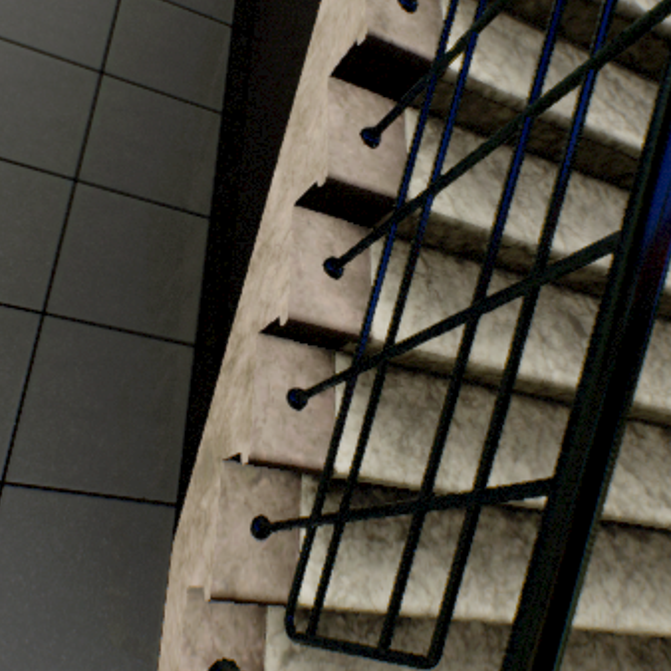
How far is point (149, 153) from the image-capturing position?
2225mm

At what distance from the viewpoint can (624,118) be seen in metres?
1.83

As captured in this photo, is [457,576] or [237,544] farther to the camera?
[237,544]

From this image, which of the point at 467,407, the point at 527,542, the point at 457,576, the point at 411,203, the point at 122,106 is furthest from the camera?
the point at 122,106

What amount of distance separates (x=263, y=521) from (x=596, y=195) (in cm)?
133

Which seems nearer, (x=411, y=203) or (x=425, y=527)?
(x=411, y=203)

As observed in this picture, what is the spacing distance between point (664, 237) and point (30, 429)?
5.30 ft

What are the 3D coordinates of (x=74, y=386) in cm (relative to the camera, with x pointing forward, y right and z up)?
(185, -79, -15)

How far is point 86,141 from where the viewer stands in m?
2.10

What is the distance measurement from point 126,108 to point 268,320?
1.22m

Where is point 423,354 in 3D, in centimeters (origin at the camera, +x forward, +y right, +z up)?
(166, 21, -4)

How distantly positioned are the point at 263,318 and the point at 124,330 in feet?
2.02

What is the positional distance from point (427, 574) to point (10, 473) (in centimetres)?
117

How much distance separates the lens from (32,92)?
2.05m

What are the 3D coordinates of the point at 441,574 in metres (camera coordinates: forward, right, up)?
(1.90, 0.27, -0.64)

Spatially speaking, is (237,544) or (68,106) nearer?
(237,544)

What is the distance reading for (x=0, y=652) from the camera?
1580mm

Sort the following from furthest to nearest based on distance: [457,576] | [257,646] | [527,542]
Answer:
[527,542] → [257,646] → [457,576]

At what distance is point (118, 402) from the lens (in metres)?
1.91

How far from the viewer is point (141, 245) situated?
2099 mm

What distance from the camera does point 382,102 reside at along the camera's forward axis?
1.62 m

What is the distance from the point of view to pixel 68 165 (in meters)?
2.04

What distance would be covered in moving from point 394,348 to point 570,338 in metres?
0.88
